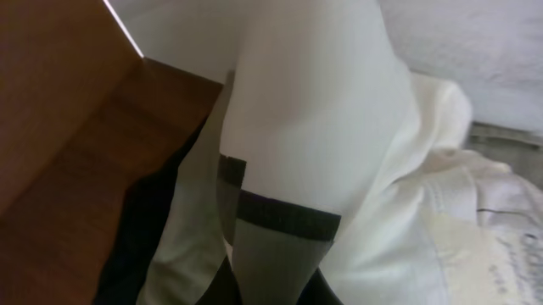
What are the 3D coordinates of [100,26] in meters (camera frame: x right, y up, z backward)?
(-0.210, 0.155, -0.333)

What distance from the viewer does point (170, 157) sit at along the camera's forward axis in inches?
12.41

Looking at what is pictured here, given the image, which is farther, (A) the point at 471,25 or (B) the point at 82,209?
(B) the point at 82,209

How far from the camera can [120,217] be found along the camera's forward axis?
10.84 inches

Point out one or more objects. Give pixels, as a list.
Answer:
- white cloth (314, 111)

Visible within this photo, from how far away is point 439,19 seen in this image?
0.171 m

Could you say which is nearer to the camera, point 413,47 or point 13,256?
point 413,47

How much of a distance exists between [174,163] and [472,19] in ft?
0.911

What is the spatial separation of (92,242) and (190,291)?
0.452 ft

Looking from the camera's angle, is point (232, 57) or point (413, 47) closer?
point (413, 47)

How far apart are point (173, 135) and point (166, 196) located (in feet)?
0.308

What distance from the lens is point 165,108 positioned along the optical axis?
0.355 metres

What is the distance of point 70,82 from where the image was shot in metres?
0.327

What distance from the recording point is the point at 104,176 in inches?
12.49

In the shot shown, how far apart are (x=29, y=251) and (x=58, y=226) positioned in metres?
0.034

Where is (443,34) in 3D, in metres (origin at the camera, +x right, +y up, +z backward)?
(0.112, 0.078, -0.178)

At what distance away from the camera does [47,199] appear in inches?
12.23

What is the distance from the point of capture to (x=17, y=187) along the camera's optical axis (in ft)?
1.030
